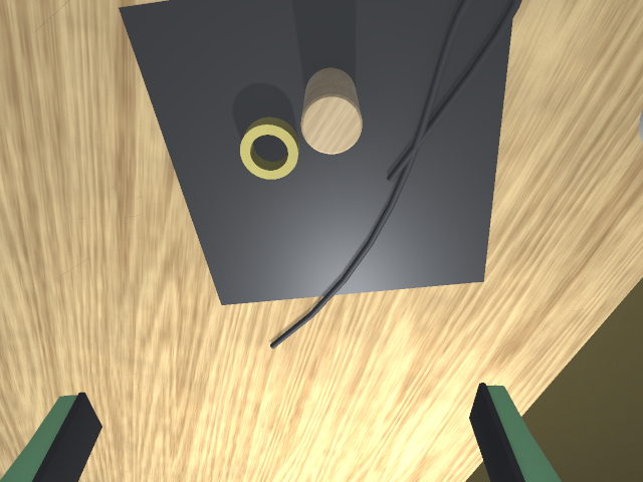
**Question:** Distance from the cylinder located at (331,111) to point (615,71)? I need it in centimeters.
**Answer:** Around 23.9 centimetres

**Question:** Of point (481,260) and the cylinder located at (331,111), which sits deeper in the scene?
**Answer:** Point (481,260)

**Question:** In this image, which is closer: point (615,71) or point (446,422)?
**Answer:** Point (615,71)

